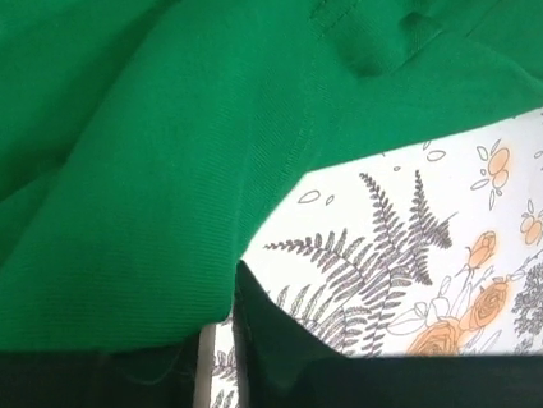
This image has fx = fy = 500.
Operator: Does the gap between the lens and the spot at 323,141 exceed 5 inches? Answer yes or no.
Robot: Yes.
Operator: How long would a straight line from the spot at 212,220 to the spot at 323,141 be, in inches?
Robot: 2.5
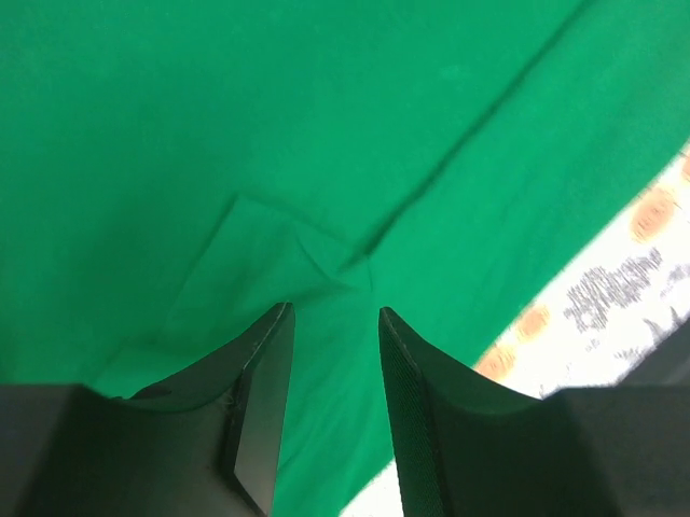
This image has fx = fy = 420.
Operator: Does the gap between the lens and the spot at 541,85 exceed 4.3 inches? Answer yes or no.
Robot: Yes.
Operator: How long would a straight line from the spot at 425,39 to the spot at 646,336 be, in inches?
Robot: 11.3
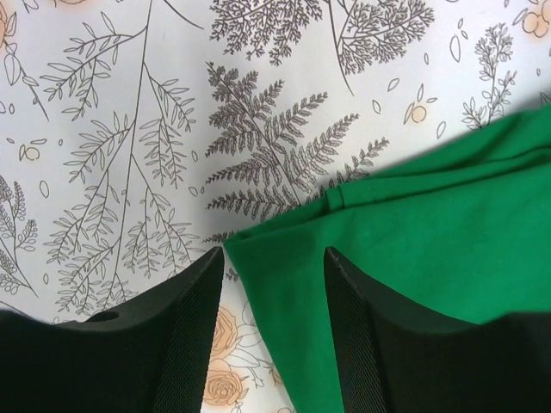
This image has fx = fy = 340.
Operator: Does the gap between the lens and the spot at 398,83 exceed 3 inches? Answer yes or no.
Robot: Yes.
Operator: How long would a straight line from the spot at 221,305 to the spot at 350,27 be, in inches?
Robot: 5.9
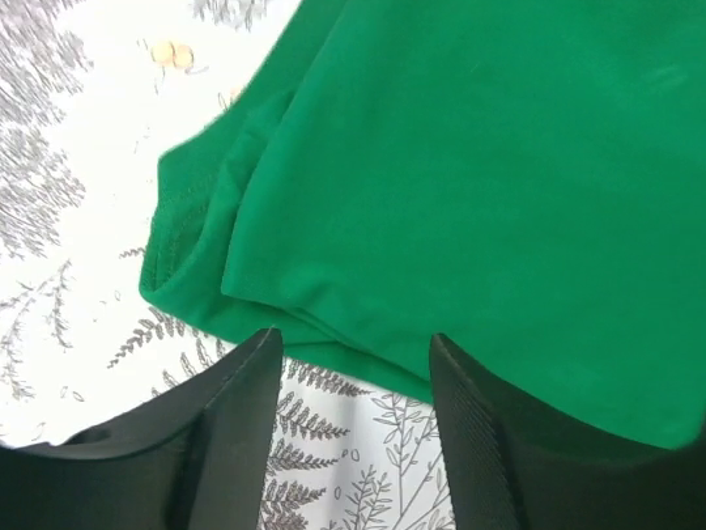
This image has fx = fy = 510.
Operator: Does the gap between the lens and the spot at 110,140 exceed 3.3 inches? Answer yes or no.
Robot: Yes.
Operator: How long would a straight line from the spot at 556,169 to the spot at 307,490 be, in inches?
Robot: 6.2
